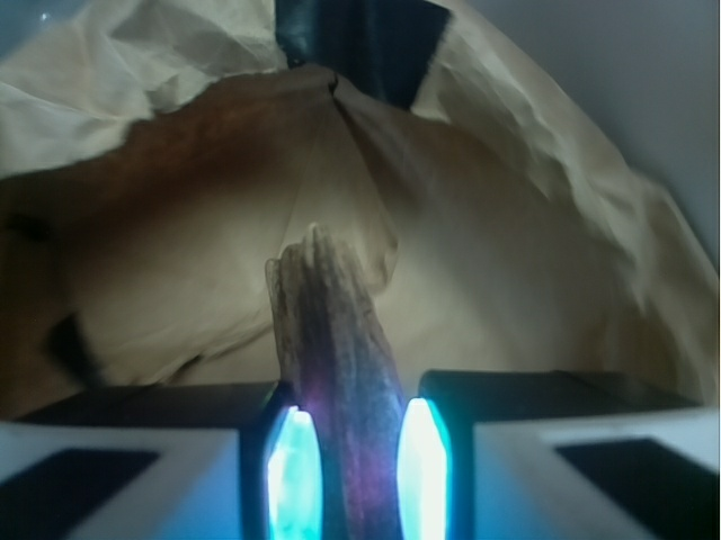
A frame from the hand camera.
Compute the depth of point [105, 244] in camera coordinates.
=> 16.3 cm
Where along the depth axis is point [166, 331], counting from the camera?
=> 16.4 cm
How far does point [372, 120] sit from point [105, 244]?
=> 13.5 cm
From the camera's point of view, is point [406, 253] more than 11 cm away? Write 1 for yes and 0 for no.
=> 1
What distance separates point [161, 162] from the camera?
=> 16.8 cm
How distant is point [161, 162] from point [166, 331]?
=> 7.7 cm
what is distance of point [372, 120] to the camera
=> 17.4 cm
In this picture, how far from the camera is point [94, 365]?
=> 15.8 cm
